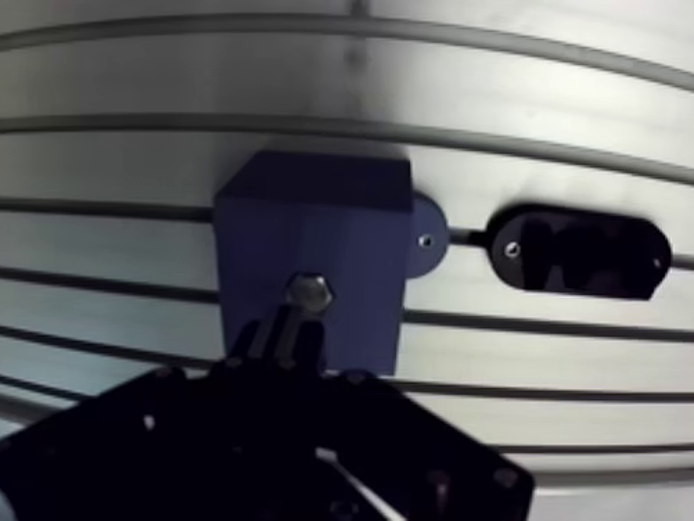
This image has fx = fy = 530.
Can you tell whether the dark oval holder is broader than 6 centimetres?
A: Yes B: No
B
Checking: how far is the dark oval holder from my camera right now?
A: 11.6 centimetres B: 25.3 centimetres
B
